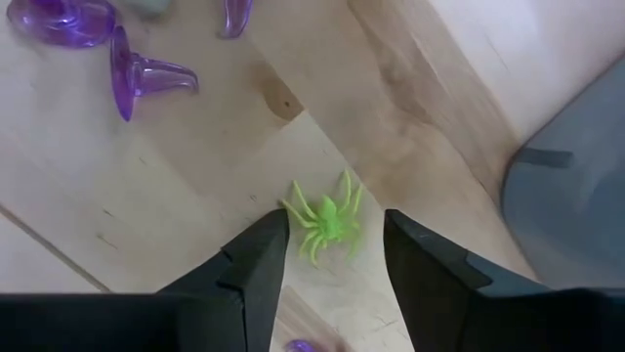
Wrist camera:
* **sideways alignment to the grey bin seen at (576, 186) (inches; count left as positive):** -2.9
